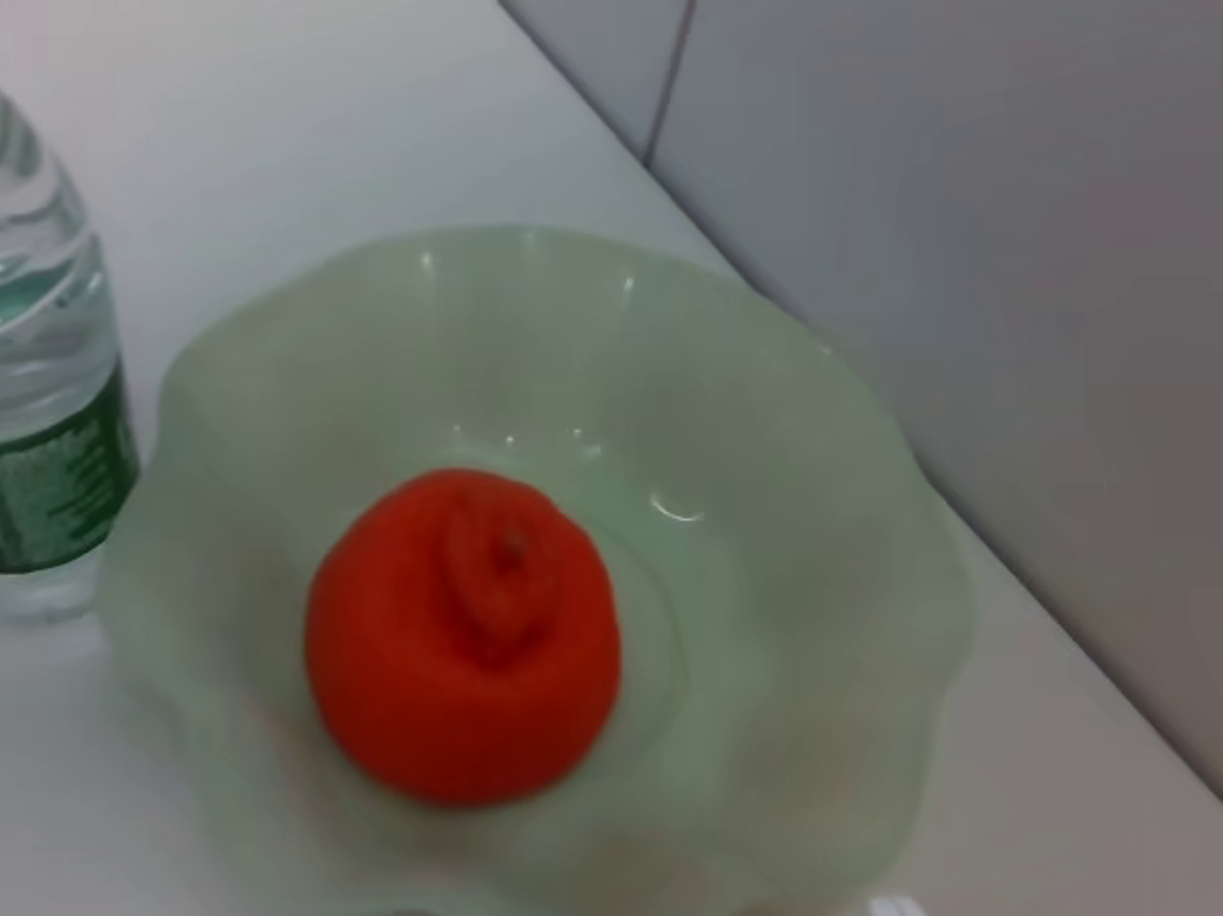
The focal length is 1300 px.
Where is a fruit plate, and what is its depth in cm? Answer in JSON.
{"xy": [755, 502], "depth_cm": 39.2}
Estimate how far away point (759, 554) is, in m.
0.390
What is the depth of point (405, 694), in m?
0.308
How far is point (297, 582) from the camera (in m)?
0.365
